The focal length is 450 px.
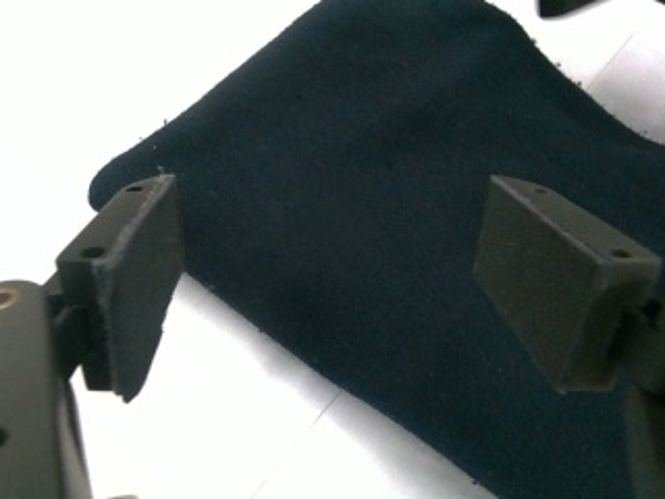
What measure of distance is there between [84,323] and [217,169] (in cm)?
13.2

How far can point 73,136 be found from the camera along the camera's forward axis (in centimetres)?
22.6

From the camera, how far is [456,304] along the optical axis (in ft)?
0.644

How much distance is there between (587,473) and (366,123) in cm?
18.1

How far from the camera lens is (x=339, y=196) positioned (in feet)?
0.691

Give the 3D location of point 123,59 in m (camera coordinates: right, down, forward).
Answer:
(-0.124, -0.113, 0.259)

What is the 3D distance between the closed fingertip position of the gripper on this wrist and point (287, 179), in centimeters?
10.4

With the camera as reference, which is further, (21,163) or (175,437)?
(21,163)

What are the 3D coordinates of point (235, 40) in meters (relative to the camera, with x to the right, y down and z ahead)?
(-0.062, -0.134, 0.284)

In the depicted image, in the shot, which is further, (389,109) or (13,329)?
(389,109)

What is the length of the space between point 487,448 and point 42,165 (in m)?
0.239

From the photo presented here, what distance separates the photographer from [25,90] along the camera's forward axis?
9.23 inches

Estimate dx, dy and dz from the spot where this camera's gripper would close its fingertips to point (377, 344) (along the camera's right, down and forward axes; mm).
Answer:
(21, 43, 78)

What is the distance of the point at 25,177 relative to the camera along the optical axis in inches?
8.21

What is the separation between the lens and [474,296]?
0.200m

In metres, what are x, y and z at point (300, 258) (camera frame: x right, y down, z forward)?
(-0.014, 0.004, 0.192)

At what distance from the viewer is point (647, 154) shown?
26.3cm

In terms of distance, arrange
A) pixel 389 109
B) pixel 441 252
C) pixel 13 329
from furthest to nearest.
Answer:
1. pixel 389 109
2. pixel 441 252
3. pixel 13 329

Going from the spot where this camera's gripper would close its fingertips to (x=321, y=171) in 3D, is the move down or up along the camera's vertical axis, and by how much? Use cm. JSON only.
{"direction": "up", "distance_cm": 3.2}

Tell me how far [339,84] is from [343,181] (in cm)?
6.4

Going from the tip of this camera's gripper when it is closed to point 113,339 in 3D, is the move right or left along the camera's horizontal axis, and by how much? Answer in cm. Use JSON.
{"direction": "left", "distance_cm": 3.7}

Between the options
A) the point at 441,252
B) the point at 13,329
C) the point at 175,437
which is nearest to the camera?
the point at 13,329

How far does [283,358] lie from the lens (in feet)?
0.628

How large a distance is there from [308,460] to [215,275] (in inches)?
3.25

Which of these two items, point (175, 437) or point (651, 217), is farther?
point (651, 217)

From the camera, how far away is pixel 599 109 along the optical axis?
10.72 inches
